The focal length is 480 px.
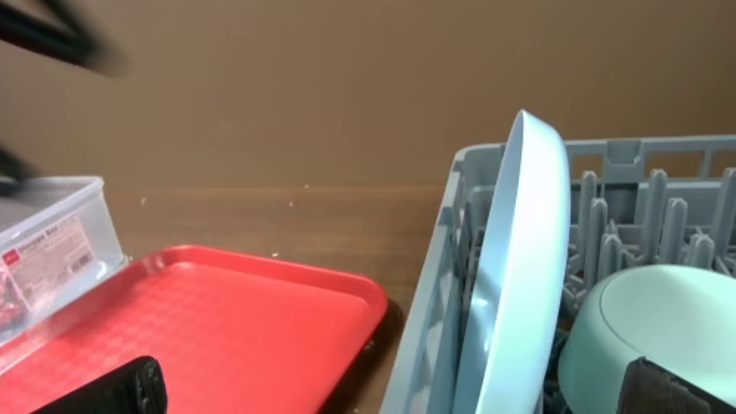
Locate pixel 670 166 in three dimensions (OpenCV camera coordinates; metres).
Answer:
(0.274, -0.037, 0.418)

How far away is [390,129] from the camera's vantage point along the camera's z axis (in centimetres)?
62.5

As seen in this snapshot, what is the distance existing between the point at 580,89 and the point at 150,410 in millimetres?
558

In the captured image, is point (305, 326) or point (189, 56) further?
point (189, 56)

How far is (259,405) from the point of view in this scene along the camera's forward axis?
0.336m

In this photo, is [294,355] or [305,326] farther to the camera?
[305,326]

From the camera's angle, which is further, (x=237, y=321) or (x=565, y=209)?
(x=237, y=321)

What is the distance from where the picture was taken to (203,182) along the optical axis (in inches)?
29.50

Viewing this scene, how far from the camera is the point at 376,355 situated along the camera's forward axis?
36.5 centimetres

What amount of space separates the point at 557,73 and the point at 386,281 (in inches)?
12.31

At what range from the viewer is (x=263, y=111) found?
0.667m

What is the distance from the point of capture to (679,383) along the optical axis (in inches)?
3.04

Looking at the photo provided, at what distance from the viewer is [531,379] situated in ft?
0.476

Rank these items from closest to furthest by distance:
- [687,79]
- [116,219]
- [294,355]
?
[294,355] → [687,79] → [116,219]

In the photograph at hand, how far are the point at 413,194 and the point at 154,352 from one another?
34.5cm

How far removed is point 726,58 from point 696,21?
5.2cm

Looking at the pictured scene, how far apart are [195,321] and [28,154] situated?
0.599 m

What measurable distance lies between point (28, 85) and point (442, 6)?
2.123ft

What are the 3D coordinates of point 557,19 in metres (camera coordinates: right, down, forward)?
(0.209, -0.206, 0.514)

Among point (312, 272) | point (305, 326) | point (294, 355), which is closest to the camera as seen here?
point (294, 355)

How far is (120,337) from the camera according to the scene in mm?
430

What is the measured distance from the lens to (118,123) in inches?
29.30

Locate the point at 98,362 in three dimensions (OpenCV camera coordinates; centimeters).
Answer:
(-22.1, 12.8, 40.4)
